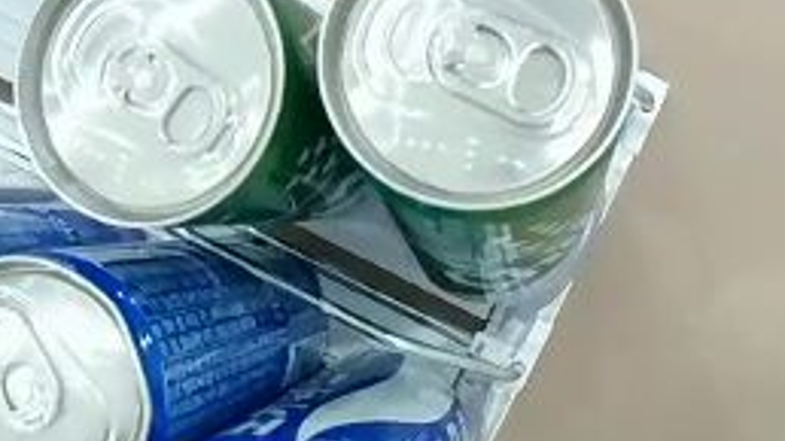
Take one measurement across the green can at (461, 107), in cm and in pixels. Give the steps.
Real size: about 5.1 cm
Opposite edges: (367, 168), (625, 2)
Apparent size = sqrt((625 - 367)^2 + (168 - 2)^2) = 307 px
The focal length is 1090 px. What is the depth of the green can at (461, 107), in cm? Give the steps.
Depth = focal length * real size / apparent size = 1090 * 5.1 / 307 = 18.1 cm
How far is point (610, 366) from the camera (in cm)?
31.3
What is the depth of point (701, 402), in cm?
30.8
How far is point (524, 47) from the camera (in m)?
0.169
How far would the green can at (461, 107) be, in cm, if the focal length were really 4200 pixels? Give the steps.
Depth = focal length * real size / apparent size = 4200 * 5.1 / 307 = 69.8 cm
